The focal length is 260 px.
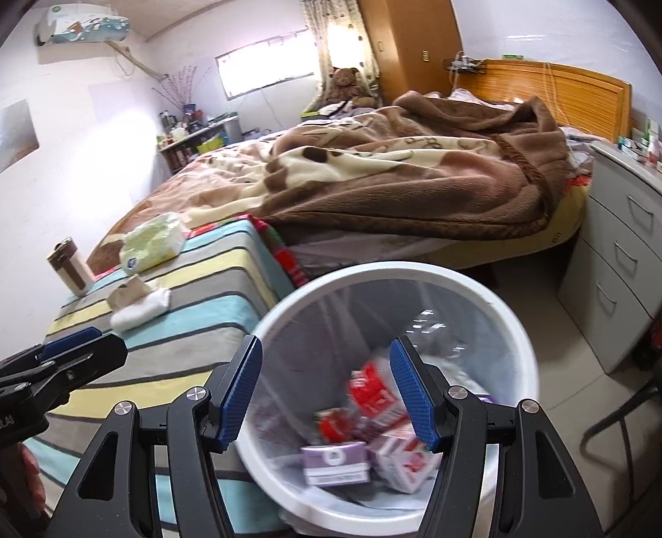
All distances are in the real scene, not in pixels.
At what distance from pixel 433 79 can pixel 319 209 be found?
5.744 ft

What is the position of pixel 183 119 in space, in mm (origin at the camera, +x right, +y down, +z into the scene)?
(-1492, -1556, 2083)

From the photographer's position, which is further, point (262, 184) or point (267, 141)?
point (267, 141)

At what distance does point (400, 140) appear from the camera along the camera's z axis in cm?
77.1

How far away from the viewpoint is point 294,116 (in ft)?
7.598

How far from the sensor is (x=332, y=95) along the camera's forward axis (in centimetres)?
208.6

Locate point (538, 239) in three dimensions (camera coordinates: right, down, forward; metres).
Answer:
(0.568, -0.085, 0.555)

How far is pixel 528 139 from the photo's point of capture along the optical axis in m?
0.494

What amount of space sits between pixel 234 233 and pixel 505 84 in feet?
5.343

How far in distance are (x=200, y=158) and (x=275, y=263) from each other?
1363mm

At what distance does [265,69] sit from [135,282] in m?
2.644

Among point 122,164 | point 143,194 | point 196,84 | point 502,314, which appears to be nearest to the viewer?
point 502,314

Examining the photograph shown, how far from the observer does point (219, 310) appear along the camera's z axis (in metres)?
0.276

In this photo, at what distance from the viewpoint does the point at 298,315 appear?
257 millimetres

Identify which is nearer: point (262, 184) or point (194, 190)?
point (262, 184)

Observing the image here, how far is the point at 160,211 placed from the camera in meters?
0.774

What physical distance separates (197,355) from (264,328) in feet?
0.261

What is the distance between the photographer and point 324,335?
0.926 ft

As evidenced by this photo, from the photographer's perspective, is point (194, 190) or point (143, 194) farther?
point (143, 194)

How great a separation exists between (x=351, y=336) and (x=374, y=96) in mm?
2543

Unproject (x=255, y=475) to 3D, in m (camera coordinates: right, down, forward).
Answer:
(-0.049, 0.135, 0.129)

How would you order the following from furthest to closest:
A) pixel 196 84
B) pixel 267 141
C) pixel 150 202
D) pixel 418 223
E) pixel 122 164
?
pixel 196 84 → pixel 122 164 → pixel 267 141 → pixel 150 202 → pixel 418 223

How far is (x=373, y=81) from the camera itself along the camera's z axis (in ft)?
6.632
